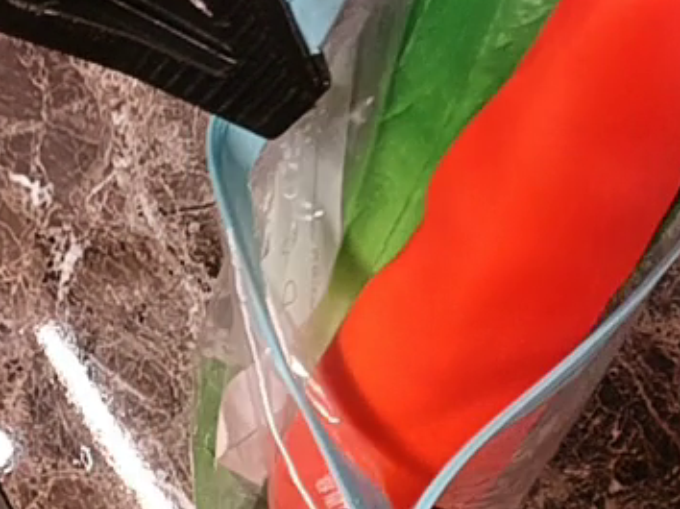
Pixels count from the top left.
Input: Can you tell how far point (425, 481) is from the camera?
(A) 0.10 m (B) 0.22 m
Output: A
Input: Let me know the depth of point (552, 123).
(A) 0.07 m (B) 0.14 m
Output: A
Input: Need depth of point (433, 427) from the camera.
(A) 0.02 m (B) 0.21 m (C) 0.05 m (D) 0.10 m
Output: D
